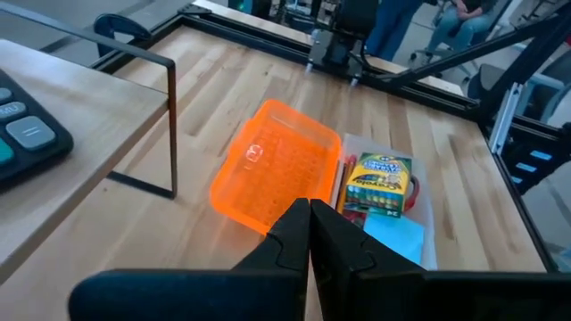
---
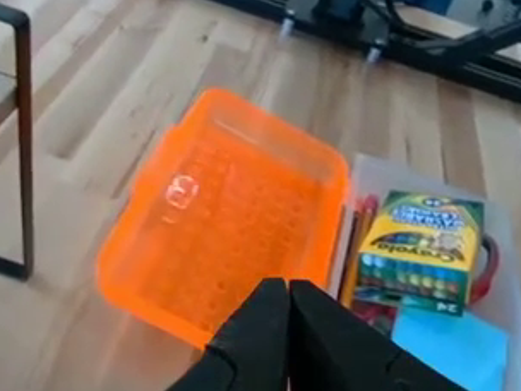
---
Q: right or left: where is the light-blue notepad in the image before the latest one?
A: Right
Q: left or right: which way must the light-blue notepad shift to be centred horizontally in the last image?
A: Left
